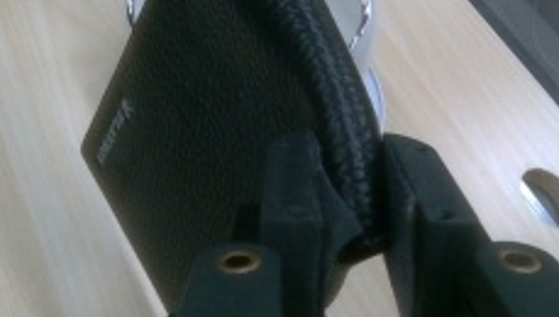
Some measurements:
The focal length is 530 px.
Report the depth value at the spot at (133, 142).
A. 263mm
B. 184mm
B
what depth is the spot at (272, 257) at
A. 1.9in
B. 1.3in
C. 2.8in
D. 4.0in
C
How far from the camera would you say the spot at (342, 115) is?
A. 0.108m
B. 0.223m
A
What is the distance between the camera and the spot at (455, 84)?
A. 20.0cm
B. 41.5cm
B
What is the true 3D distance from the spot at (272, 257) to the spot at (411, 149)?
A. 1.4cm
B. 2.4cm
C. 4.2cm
C
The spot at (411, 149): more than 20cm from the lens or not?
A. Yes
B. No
B
